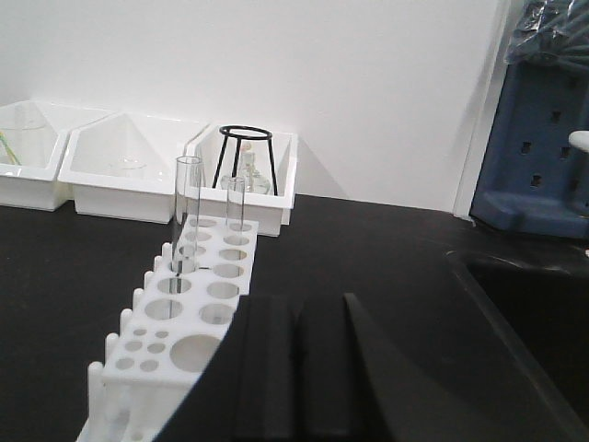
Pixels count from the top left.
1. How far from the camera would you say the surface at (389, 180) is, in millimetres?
Somewhere near 841 millimetres.
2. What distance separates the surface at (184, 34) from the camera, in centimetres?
Roughly 76.1 centimetres from the viewpoint.
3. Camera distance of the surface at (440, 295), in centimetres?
I'd estimate 55.2 centimetres.
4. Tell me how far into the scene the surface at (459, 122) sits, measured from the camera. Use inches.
It's roughly 31.8 inches from the lens.
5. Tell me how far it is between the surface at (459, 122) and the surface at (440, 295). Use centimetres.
Somewhere around 37.8 centimetres.
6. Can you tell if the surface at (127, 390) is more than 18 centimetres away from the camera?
Yep.
